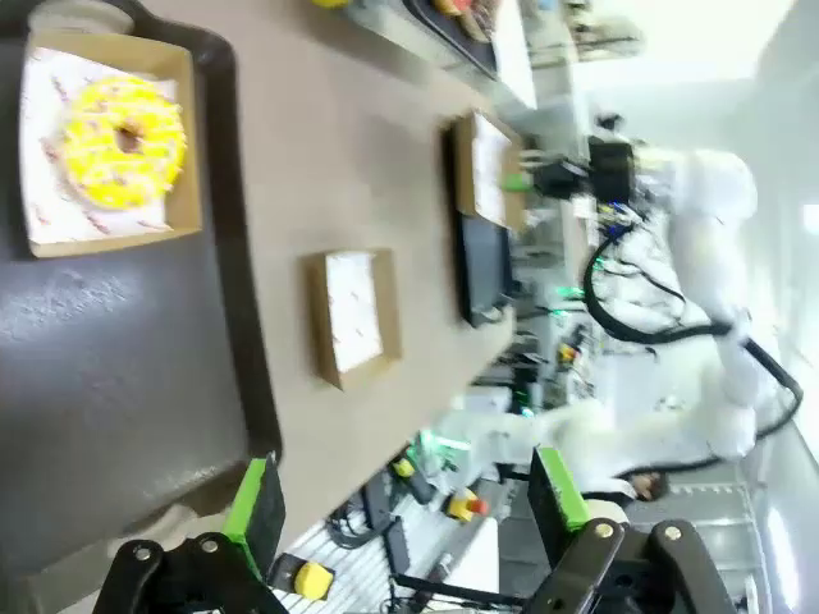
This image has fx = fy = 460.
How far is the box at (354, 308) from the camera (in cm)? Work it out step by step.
Real size ≈ 14.9 cm
Edges: (347, 250), (363, 381)
Size in the image = sqrt((363 - 347)^2 + (381 - 250)^2) = 132 px
Depth = focal length * real size / size in the image = 460 * 14.9 / 132 = 51.9 cm
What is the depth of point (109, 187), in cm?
23.8
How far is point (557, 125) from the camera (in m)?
3.792
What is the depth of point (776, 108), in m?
2.679
